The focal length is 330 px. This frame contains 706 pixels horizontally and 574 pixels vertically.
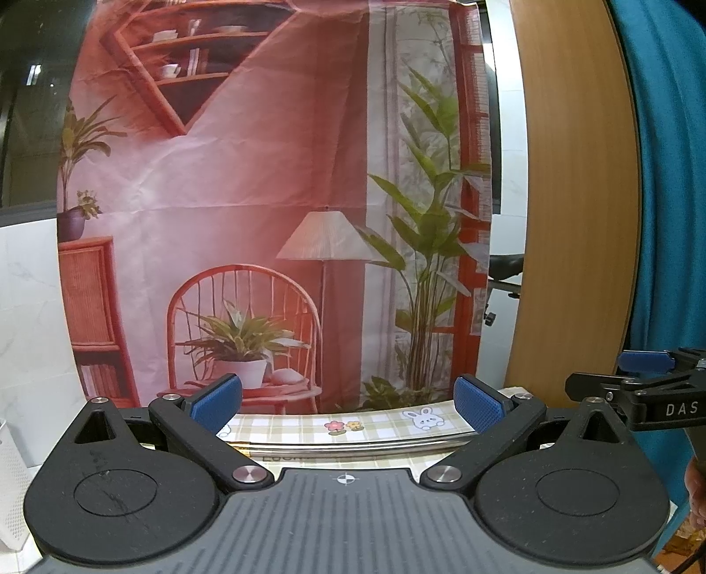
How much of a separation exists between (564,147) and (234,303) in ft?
3.036

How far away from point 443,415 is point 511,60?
1621 millimetres

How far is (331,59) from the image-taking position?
688 millimetres

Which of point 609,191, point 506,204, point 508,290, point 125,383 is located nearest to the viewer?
point 609,191

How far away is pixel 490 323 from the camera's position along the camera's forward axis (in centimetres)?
118.9

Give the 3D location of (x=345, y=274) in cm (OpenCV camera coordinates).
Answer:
(-0.6, -6.1, 83.4)

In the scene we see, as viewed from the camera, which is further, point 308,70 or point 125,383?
point 125,383

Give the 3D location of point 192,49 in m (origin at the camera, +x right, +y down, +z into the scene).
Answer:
(-0.401, -0.641, 0.599)

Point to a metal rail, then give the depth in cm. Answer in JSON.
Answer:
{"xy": [353, 446], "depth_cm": 56.3}

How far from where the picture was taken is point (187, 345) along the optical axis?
0.783 metres

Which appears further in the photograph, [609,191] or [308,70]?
[308,70]

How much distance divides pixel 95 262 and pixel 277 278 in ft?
1.631

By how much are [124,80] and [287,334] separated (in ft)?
2.746

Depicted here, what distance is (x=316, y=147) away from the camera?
0.743 metres

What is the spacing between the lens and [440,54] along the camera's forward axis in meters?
0.745

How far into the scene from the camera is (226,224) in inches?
29.07

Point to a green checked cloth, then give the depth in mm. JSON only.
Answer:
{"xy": [380, 422], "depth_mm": 687}

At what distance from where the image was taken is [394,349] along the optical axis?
0.916 m

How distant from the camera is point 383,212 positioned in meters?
0.818

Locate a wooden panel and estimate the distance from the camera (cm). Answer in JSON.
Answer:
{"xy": [574, 199], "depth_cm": 64.7}
